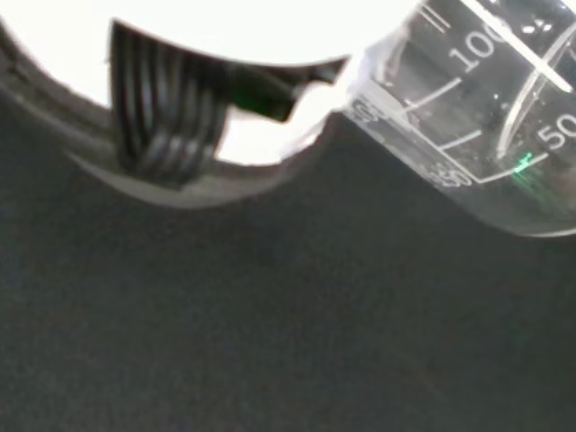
- Relative to the camera, is point (469, 423) farther off than point (110, 372)?
- Yes
- I'm wondering how far point (476, 420) is from point (314, 420). Tell me briefly.
- 6.4 centimeters
- Estimate the camera's range to point (468, 255). Tell me briefly.
- Approximately 30.1 centimeters.
- Measure how far point (463, 351) and point (110, 372) are from each other. Tell me briefly.
- Straight line: 12.6 centimeters.
- What's the range from the camera to point (476, 420)? Answer in a sentence.
- I'd say 30.7 centimeters.
- What depth does the camera see point (463, 351) at? Tell me briefly.
- Close to 30.3 centimeters.
- What depth would a depth sensor at the camera report for point (348, 396)? Answer in a sentence.
- Its depth is about 28.8 centimeters.
